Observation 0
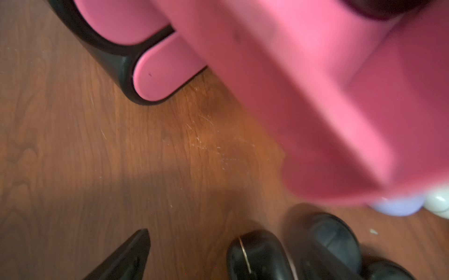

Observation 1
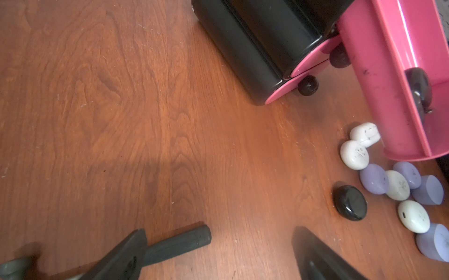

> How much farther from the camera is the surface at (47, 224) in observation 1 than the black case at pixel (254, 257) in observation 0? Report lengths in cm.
2.8
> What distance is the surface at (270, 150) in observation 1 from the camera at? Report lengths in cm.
24.4
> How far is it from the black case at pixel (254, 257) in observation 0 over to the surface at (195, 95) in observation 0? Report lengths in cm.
15.5
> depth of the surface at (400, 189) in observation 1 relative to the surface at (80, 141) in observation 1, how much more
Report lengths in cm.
10.1
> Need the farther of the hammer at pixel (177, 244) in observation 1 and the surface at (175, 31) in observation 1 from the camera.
surface at (175, 31) in observation 1
